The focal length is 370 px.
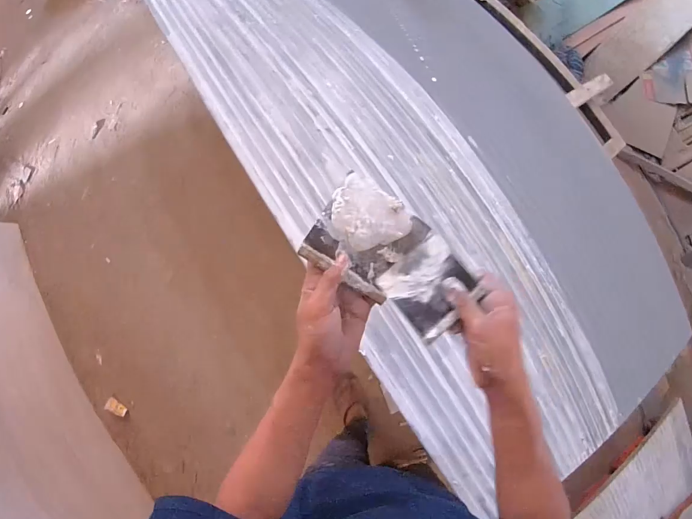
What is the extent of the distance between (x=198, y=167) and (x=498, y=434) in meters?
1.554

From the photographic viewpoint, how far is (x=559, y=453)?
57.4 centimetres

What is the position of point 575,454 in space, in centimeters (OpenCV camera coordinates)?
(47.6, 39.1, 57.0)

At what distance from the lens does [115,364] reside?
1289 millimetres

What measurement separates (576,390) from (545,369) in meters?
0.096

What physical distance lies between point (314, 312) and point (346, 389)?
1021mm

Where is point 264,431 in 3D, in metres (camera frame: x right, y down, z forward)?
(-0.087, 0.180, 0.352)

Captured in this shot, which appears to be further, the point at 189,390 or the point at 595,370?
the point at 189,390

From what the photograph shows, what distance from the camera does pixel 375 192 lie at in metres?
0.372

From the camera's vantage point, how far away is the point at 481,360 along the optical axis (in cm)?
33.4

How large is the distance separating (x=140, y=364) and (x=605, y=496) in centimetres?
194.5

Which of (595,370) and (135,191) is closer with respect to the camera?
(595,370)

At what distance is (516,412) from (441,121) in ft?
1.877

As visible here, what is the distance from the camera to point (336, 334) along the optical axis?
0.363m

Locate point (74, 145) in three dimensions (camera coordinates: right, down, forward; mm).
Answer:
(-1466, -652, 1523)

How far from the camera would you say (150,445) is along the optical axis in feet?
4.084

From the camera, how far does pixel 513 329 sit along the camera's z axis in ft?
1.125

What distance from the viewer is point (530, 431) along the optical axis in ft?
1.043

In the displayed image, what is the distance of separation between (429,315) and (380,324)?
249 millimetres

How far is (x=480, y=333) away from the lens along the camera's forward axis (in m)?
0.332
